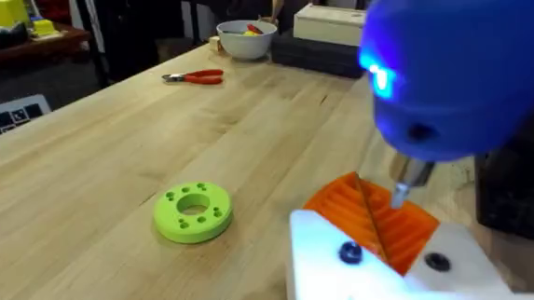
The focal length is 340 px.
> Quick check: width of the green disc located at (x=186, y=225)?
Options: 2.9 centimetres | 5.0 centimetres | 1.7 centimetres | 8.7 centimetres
8.7 centimetres
